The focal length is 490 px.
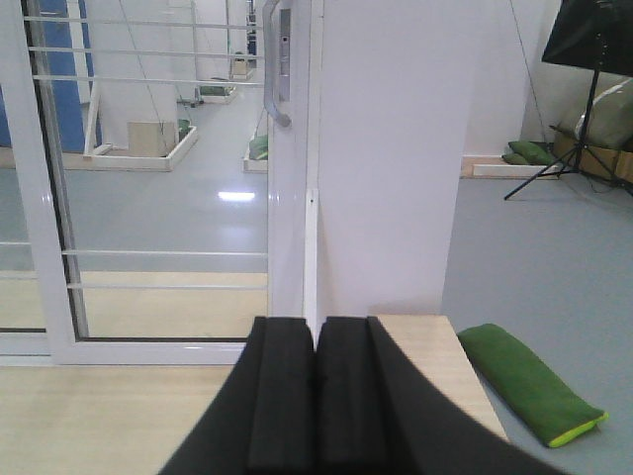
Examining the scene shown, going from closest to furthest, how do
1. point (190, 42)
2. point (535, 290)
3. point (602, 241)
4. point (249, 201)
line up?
1. point (190, 42)
2. point (249, 201)
3. point (535, 290)
4. point (602, 241)

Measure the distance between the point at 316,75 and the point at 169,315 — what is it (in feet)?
2.69

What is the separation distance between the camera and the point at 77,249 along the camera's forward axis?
1.37 meters

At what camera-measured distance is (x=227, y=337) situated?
59.45 inches

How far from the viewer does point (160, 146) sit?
4.218 ft

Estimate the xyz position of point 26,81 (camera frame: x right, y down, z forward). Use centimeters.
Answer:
(-70.2, -34.9, 119.8)

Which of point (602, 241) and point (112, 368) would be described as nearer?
point (112, 368)

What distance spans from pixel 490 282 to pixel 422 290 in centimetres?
81.1

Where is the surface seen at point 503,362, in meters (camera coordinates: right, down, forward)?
(0.573, 0.420, 1.500)

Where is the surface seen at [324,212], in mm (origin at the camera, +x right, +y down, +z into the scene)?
(26, -34, 1352)

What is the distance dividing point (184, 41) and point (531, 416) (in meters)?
1.32

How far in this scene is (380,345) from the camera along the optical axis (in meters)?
0.10

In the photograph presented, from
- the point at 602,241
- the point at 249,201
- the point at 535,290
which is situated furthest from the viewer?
the point at 602,241

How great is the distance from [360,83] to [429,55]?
181 millimetres

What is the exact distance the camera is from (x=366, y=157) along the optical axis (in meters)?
1.31

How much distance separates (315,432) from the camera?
0.08 meters

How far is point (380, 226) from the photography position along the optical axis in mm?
1369

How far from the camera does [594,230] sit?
2.69m

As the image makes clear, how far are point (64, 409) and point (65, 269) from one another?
1.231 feet

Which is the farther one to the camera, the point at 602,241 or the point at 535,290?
the point at 602,241

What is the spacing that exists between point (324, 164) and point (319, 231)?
18.8 cm

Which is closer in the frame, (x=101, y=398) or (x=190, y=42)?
(x=190, y=42)

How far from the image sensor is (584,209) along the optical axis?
2990 mm
